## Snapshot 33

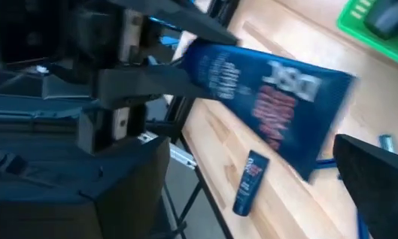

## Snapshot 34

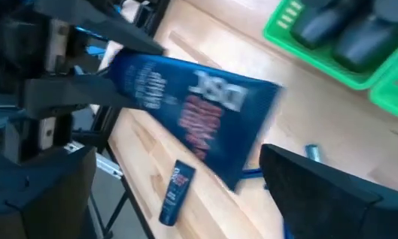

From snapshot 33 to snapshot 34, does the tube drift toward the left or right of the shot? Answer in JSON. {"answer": "left"}
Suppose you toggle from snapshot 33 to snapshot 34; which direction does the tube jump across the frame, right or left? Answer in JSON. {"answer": "left"}
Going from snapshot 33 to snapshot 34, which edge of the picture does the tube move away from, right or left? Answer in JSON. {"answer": "right"}
